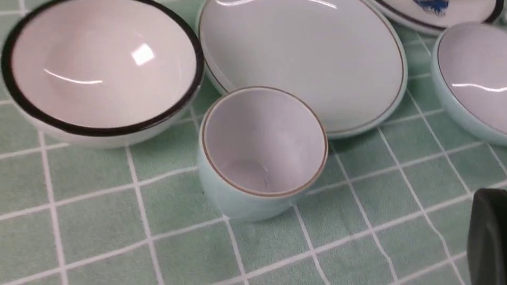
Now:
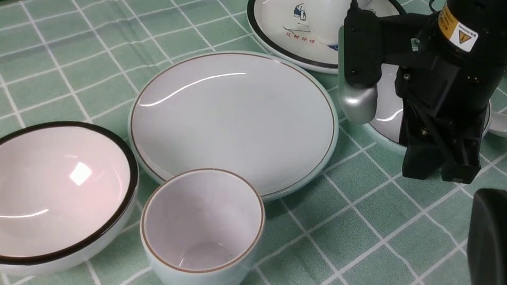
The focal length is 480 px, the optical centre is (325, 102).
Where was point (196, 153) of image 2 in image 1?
[258, 69]
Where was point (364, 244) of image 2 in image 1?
[403, 208]
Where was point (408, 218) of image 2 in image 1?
[453, 196]
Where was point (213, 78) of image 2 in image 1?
out of view
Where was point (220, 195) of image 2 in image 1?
[282, 119]
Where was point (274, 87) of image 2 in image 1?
[348, 24]
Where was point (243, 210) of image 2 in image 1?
[301, 141]
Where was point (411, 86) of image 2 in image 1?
moved
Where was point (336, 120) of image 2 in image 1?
[406, 76]
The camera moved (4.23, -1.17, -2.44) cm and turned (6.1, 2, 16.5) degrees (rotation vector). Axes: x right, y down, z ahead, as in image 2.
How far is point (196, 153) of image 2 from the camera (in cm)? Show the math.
Same point in image 1: (258, 69)
Lens distortion: small
With the camera's turn undone = (258, 69) rotated by (-6.1, -2, -16.5) degrees = (242, 142)
Shift in x = 242 - 196 = 46 px
Pixels from centre = 242 - 325 = -83 px
Depth = (focal length * move right - pixels from centre * move ahead) / shift = (480 * 4.23 - (-83) * (-2.44)) / 46 = (2030.4 - 202.52) / 46 = 1827.88 / 46 = 39.7 cm
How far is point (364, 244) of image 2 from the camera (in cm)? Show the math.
Same point in image 1: (403, 208)
Lens distortion: small
With the camera's turn undone = (403, 208) rotated by (-6.1, -2, -16.5) degrees = (423, 236)
Shift in x = 423 - 364 = 59 px
Pixels from centre = 423 - 325 = 98 px
Depth = (focal length * move right - pixels from centre * move ahead) / shift = (480 * 4.23 - 98 * (-2.44)) / 59 = (2030.4 - (-239.12)) / 59 = 2269.52 / 59 = 38.5 cm
